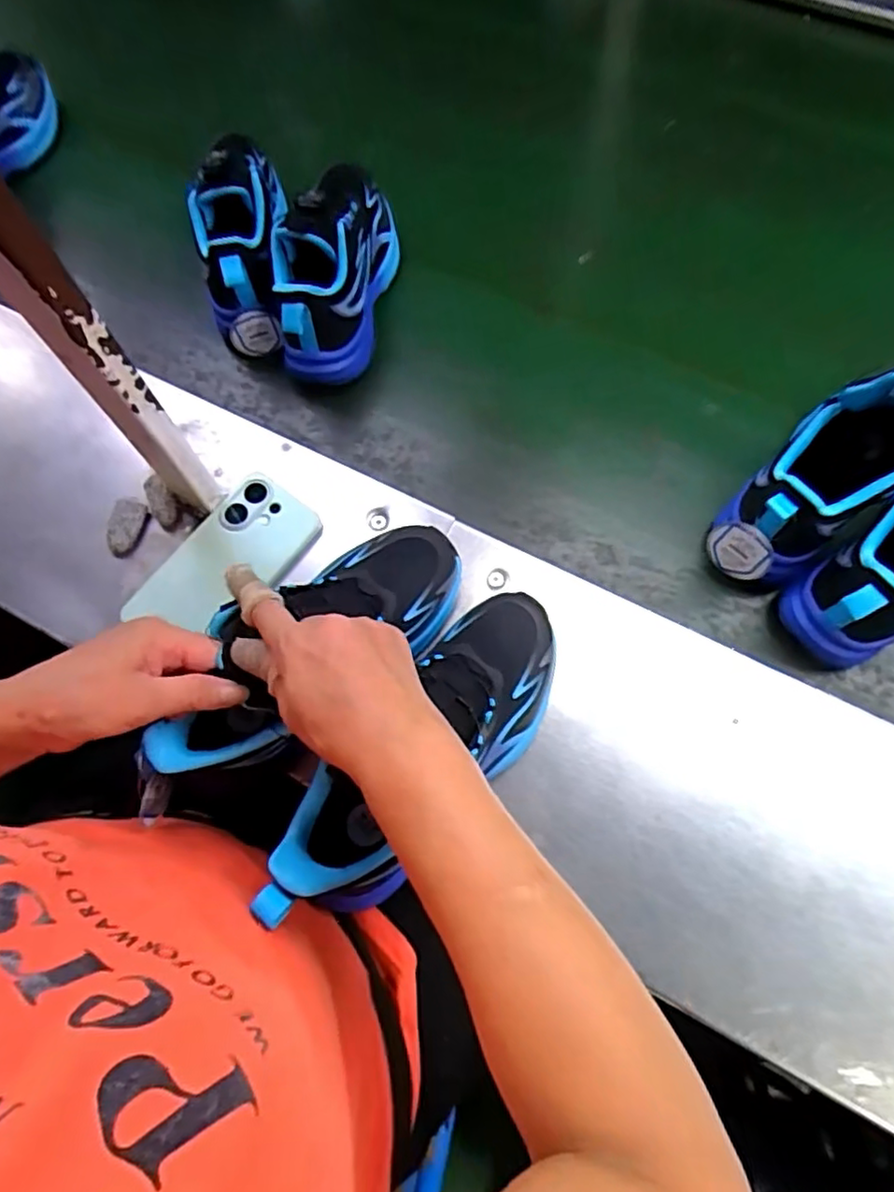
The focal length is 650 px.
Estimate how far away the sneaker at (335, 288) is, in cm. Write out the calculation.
Opposite edges: (335, 164), (334, 385)
True size parallel to the image plane ≈ 20.7 cm
Size in the image = √((335 − 334)² + (385 − 164)²) = 221 px
Distance = focal length × true size ÷ size in the image = 650 × 20.7 ÷ 221 = 60.9 cm
